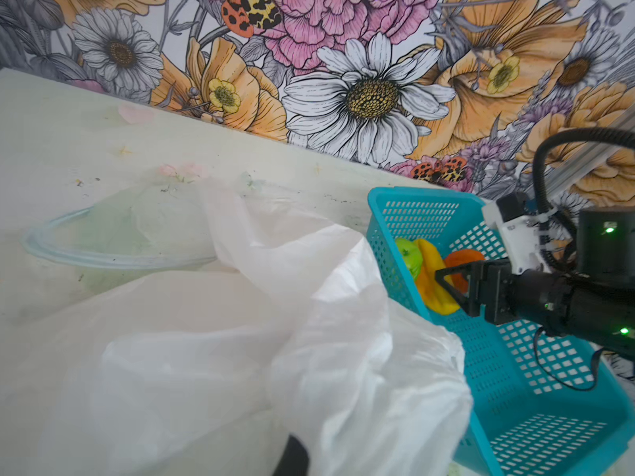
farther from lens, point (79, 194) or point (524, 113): point (524, 113)
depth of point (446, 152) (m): 0.634
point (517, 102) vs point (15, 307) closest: point (15, 307)
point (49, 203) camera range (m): 0.343
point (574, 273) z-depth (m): 0.274
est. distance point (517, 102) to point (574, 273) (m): 0.434
